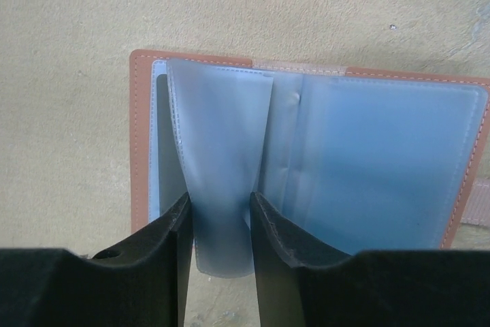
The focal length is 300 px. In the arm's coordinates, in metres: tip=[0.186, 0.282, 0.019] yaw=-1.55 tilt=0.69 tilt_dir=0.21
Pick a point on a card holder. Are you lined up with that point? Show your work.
Card holder: at (380, 157)
Spot straight below the gripper: (222, 198)
Offset right in the picture ≈ 0.074 m
Offset up in the picture ≈ 0.022 m
Picture right, in the arm's axes = (cos(yaw), sin(yaw)) = (cos(-1.55), sin(-1.55)) = (0.021, -1.000)
Picture up, in the arm's axes = (-sin(yaw), cos(yaw)) = (1.000, 0.021)
Move = offset right × picture right + offset up × picture up = 0.074 × (0.021, -1.000) + 0.022 × (1.000, 0.021) = (0.024, -0.074) m
Goal = tip + move = (0.186, 0.282) + (0.024, -0.074) = (0.210, 0.208) m
Length of the move = √(0.024² + (-0.074)²) = 0.078 m
Lined up (within 0.02 m)? 0.078 ≥ 0.02, so no
